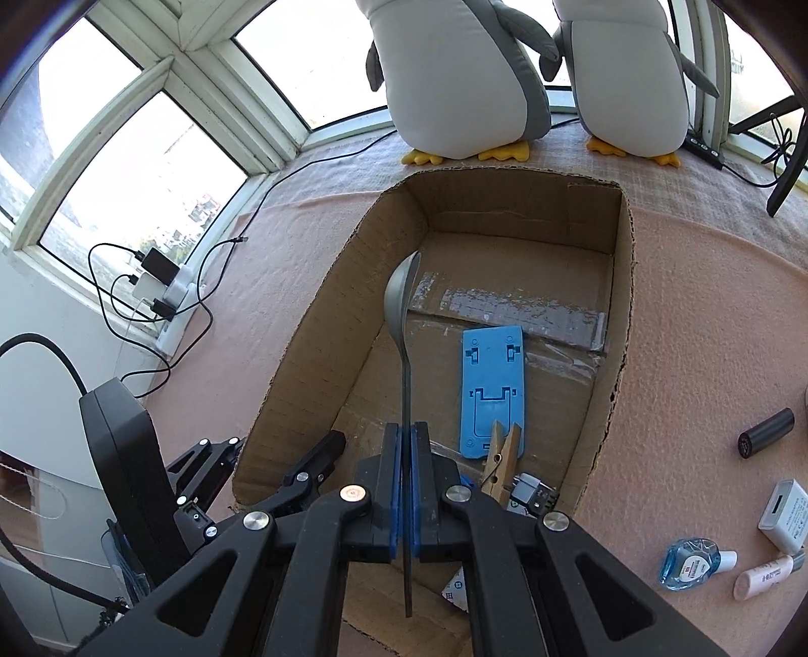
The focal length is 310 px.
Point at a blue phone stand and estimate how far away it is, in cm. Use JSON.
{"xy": [493, 389], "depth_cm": 17.2}
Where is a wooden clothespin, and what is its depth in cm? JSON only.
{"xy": [500, 465], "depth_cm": 14.2}
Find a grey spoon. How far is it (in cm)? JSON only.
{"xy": [402, 293], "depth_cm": 11.6}
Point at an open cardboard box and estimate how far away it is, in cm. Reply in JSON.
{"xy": [313, 354], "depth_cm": 19.7}
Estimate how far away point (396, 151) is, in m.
0.36
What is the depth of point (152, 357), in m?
0.39
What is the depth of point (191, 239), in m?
0.47
